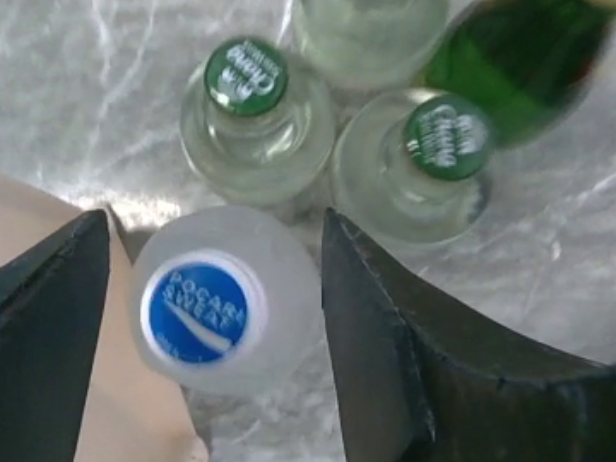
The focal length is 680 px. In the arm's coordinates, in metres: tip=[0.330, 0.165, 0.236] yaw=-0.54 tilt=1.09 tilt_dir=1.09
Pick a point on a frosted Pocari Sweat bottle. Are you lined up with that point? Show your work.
Frosted Pocari Sweat bottle: pixel (218, 300)
Where the gripper would land if lowered straight down: (223, 236)
Offset right in the picture ≈ -0.001 m
Offset up in the picture ≈ -0.014 m
Picture right, in the arm's axes = (cos(yaw), sin(yaw)) = (cos(-0.54), sin(-0.54)) = (0.858, -0.514)
Picture up, in the arm's axes = (-sin(yaw), cos(yaw)) = (0.514, 0.858)
Move = offset right * picture right + offset up * picture up = -0.001 * (0.858, -0.514) + (-0.014) * (0.514, 0.858) = (-0.008, -0.011) m
Target = tip + move = (0.330, 0.165) + (-0.008, -0.011) = (0.322, 0.154) m
Distance to move = sqrt((-0.008)^2 + (-0.011)^2) = 0.014 m
Lined up (within 0.02 m)? 0.014 < 0.02, so yes
